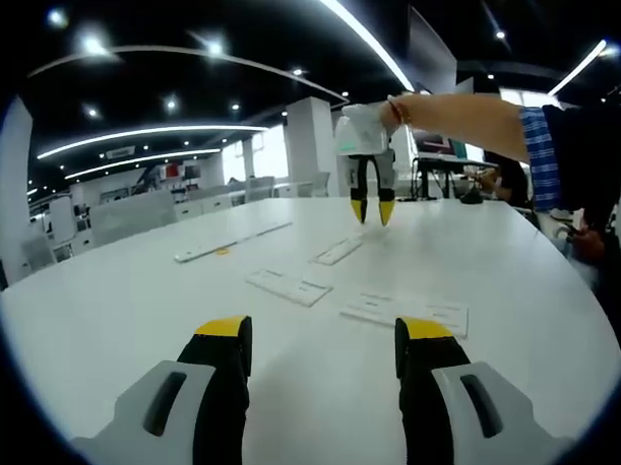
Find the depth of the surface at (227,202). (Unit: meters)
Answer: 2.52
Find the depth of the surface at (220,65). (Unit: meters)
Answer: 2.39
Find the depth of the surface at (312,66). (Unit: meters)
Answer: 2.88
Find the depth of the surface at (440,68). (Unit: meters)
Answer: 2.34
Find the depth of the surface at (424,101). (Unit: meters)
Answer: 0.26
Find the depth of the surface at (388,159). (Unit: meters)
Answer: 0.31
